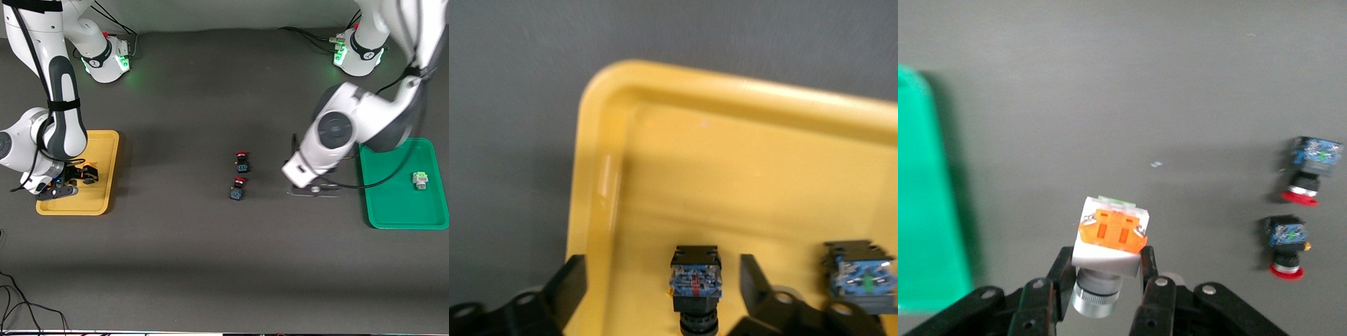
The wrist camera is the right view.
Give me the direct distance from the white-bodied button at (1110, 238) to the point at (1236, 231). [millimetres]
266 millimetres.
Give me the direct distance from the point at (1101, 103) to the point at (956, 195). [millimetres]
235 millimetres.
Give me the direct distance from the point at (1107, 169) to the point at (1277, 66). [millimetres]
230 millimetres.
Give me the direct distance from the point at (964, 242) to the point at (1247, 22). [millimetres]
460 millimetres.
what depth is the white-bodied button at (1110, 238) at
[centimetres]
14.6 centimetres.
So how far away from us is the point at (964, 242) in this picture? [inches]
15.2 inches.
